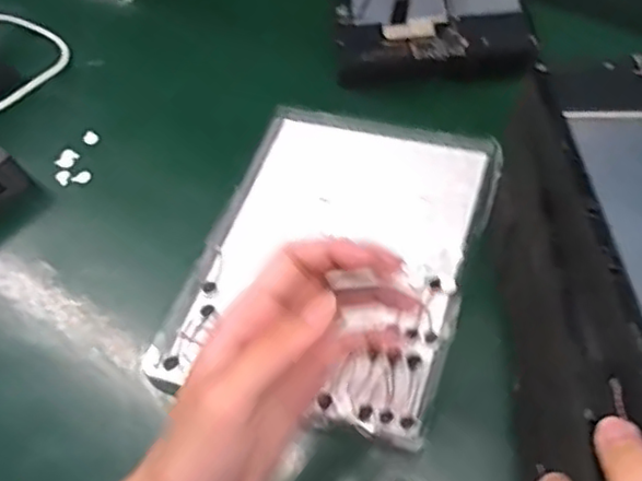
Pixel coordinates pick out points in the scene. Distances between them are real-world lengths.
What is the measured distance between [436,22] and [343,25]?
0.07 m

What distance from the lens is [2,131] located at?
538mm

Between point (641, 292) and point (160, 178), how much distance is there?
41.5 centimetres

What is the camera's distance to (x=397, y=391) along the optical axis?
1.272ft

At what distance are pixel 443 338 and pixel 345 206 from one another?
4.46 inches

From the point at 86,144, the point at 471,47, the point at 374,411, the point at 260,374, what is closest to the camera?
the point at 260,374

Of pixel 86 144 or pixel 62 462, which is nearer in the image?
pixel 62 462

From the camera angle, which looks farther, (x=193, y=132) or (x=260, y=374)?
(x=193, y=132)

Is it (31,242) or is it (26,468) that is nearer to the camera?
(26,468)

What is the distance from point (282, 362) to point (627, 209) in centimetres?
15.3

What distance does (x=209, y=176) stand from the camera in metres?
0.59

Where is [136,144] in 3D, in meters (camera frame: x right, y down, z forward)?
(-0.141, -0.076, 0.558)

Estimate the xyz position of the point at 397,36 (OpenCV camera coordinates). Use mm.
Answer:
(59, -156, 515)

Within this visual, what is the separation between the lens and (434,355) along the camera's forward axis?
39.4 centimetres

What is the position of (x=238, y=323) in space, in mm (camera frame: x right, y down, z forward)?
(-32, 33, 293)

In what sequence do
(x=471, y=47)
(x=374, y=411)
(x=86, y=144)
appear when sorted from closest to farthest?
(x=374, y=411) < (x=471, y=47) < (x=86, y=144)

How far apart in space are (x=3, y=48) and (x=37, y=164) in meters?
0.14

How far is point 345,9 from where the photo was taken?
0.54 m

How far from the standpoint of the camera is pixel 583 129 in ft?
1.00

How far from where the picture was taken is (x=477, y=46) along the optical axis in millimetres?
494

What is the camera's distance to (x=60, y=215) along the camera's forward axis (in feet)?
1.79

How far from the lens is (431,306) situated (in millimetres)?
412
